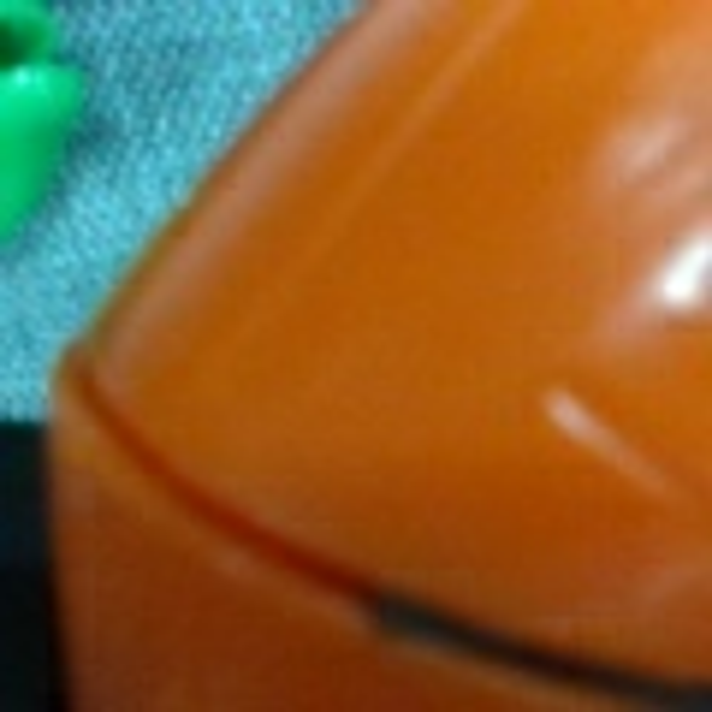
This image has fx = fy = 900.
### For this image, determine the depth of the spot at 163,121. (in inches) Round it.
~5 inches

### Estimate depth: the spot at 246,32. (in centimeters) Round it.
~13 centimeters

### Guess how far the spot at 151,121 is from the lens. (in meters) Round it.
~0.13 meters

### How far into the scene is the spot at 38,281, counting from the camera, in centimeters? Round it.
~13 centimeters

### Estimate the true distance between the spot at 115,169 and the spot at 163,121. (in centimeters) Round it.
~1 centimeter

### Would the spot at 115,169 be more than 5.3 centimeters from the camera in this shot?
yep

